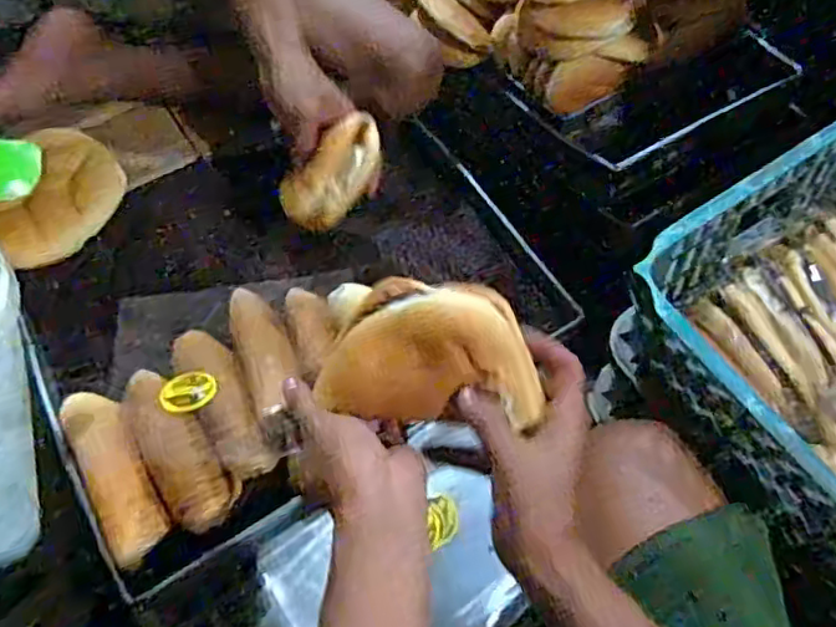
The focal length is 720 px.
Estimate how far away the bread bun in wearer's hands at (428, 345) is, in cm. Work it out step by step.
Opposite edges: (314, 381), (546, 400)
Actual span ≈ 15.5 cm
Span in pixels = sqrt((546 - 314)^2 + (400 - 381)^2) = 233 px
Distance from the camera = focal length * actual span / span in pixels = 720 * 15.5 / 233 = 47.9 cm
